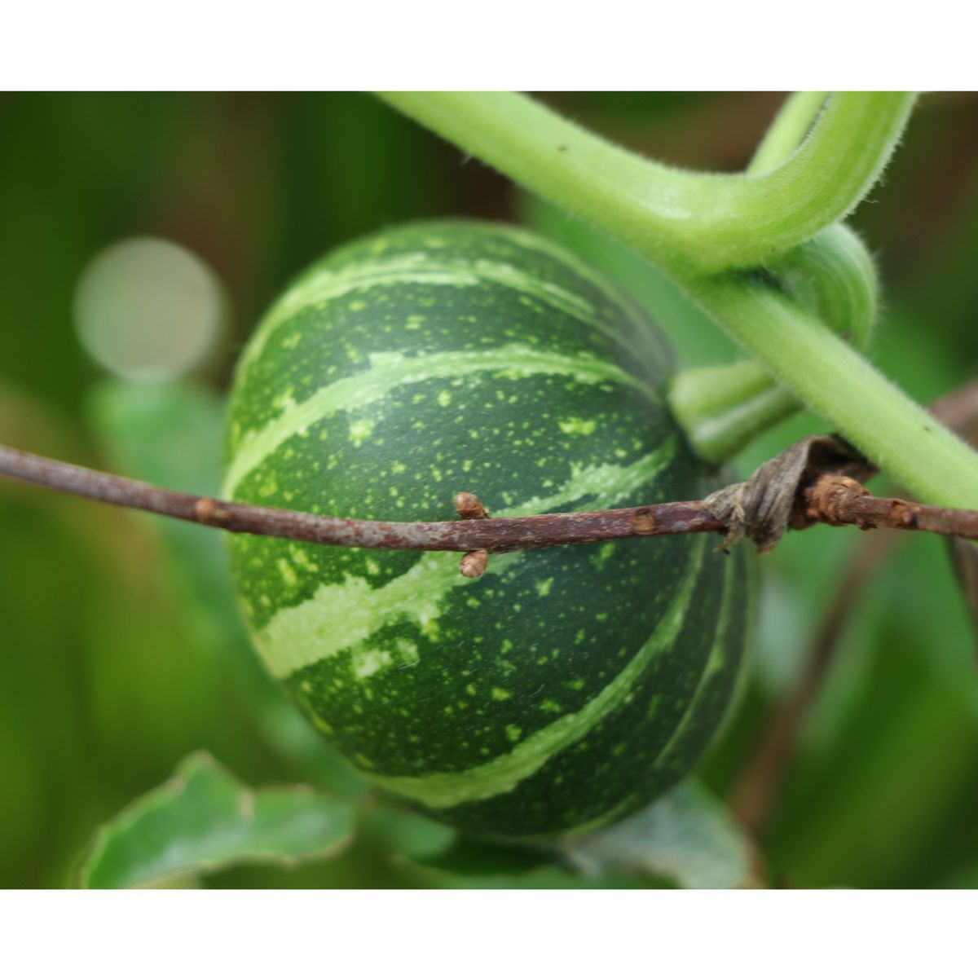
Measured across, the striped green gourd @ (513,437) comes to eight centimetres.
Depth comparison of the striped green gourd @ (513,437) and the narrow green leaf @ (212,828): the farther is the narrow green leaf.
